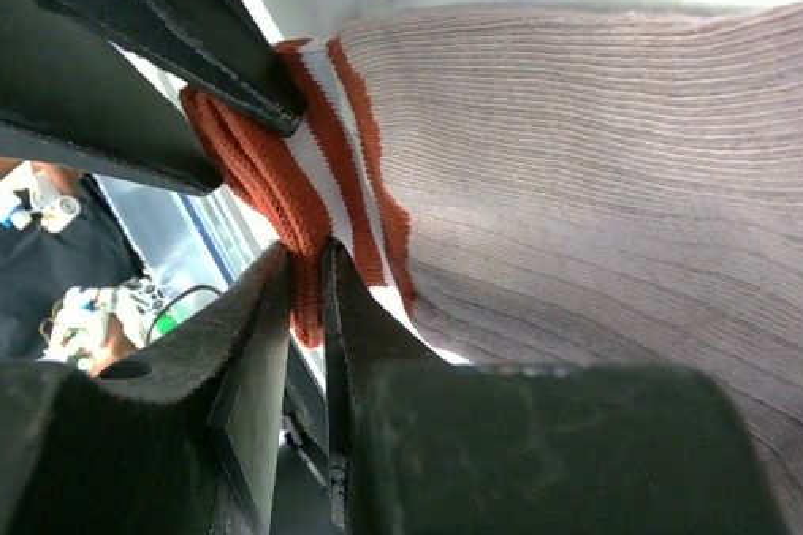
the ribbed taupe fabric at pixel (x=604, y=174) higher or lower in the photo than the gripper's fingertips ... higher
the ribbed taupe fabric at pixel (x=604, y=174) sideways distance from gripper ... 4.5 cm to the right
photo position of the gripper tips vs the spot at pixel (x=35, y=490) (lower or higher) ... higher
